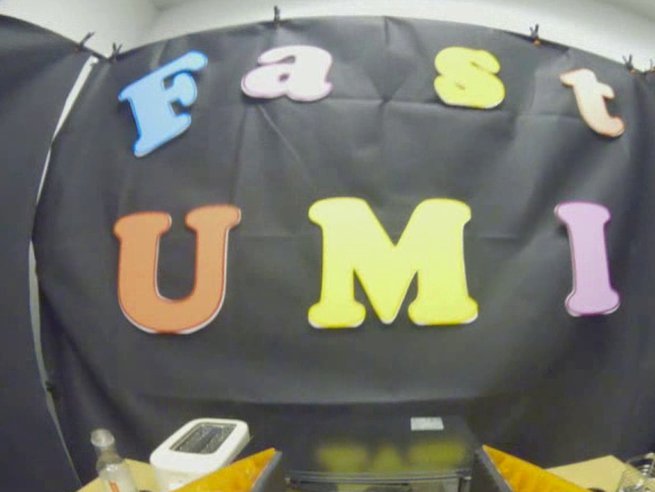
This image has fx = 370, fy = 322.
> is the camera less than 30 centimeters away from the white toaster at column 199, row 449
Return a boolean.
false
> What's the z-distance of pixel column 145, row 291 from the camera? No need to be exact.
75 centimeters
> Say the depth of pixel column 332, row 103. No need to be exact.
85 centimeters
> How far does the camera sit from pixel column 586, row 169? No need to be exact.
76 centimeters
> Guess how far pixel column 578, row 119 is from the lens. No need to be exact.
79 centimeters
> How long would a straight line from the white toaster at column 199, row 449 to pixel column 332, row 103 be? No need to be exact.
87 centimeters
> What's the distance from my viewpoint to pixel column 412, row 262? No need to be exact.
75 centimeters
